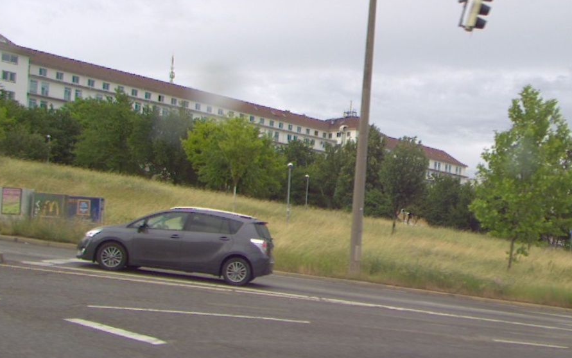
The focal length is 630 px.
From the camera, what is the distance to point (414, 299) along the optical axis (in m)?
18.0

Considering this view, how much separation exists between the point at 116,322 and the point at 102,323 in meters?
0.21

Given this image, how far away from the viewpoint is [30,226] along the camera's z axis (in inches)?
854

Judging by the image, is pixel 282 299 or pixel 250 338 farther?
pixel 282 299

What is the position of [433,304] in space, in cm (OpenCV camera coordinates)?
(391, 322, 1641)

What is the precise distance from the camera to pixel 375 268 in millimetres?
21732

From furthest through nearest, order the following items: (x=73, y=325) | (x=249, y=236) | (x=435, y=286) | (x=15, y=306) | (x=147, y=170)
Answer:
(x=147, y=170), (x=435, y=286), (x=249, y=236), (x=15, y=306), (x=73, y=325)

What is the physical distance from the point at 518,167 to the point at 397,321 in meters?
16.3

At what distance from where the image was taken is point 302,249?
23691 mm

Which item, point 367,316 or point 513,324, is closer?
point 367,316

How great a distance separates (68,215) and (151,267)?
10184mm

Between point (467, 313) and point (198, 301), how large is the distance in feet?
23.9

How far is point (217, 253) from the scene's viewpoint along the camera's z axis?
15.0 meters

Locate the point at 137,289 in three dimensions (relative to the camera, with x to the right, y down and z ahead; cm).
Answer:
(-257, 191, 1177)

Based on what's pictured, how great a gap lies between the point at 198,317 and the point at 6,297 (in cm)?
252

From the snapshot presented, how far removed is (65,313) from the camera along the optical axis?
8512mm

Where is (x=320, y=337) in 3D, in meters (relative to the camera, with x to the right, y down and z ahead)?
(0.45, 2.03, 8.40)

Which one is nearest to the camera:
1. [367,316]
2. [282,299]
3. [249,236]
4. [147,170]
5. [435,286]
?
[367,316]

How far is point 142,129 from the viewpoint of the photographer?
239 feet

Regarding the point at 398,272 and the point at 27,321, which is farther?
the point at 398,272

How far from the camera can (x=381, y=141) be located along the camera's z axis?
3116 inches

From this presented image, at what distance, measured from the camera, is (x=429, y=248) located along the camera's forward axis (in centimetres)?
2801

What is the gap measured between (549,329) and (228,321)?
783cm
